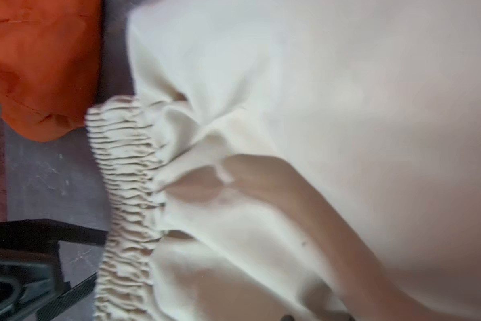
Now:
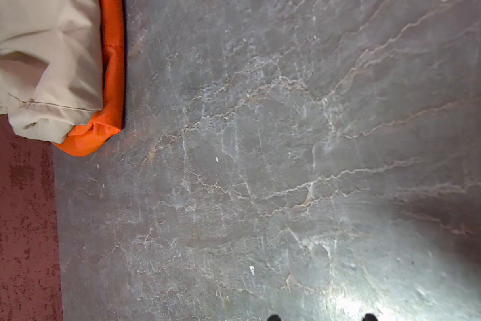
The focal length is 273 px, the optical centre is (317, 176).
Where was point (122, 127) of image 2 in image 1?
hidden
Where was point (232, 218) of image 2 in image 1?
hidden
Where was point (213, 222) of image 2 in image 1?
hidden
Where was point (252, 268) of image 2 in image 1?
out of view
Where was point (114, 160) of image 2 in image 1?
[82, 155]
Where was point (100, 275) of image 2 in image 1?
hidden
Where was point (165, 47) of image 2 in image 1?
hidden
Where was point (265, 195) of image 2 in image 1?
hidden
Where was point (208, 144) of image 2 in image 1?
hidden
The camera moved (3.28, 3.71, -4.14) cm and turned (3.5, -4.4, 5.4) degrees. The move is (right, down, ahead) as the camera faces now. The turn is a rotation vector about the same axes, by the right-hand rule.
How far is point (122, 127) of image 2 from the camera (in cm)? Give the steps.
Match in image 1: hidden, so can't triangulate
Depth ≈ 30.6 cm
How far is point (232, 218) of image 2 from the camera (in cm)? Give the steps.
Match in image 1: hidden, so can't triangulate
Depth ≈ 20.0 cm
